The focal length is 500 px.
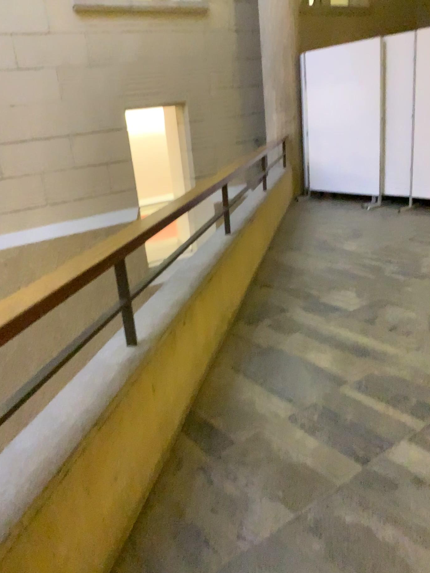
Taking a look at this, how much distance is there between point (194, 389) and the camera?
2553 mm

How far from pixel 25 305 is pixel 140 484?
88 centimetres

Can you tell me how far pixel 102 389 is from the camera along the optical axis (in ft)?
5.74

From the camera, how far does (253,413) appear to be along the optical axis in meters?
2.37

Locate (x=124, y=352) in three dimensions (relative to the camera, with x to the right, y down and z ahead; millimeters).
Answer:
(-364, 263, 2017)

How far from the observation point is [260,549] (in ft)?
5.38

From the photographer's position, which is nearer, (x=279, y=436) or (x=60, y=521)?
(x=60, y=521)

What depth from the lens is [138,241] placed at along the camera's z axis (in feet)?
6.60

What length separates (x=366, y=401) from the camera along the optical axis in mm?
2361

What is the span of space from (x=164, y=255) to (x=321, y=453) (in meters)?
1.49

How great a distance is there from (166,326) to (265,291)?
1809 millimetres

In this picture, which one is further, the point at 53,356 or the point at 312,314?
the point at 312,314

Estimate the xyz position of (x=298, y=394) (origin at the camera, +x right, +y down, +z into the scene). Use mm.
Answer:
(412, 534, 2486)

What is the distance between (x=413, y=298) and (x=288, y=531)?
2.26 metres

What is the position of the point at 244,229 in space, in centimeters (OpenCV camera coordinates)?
(23, -45, 394)

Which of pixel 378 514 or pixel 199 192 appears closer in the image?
pixel 378 514

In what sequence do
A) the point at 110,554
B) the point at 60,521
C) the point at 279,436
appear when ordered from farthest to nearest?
the point at 279,436 > the point at 110,554 > the point at 60,521

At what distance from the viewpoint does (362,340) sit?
296 centimetres

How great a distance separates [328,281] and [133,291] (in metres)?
2.15

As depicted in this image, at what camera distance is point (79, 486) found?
1.45 m

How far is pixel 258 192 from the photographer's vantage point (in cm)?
468

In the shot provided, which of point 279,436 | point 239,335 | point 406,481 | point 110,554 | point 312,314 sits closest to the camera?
point 110,554

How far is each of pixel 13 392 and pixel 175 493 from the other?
88cm
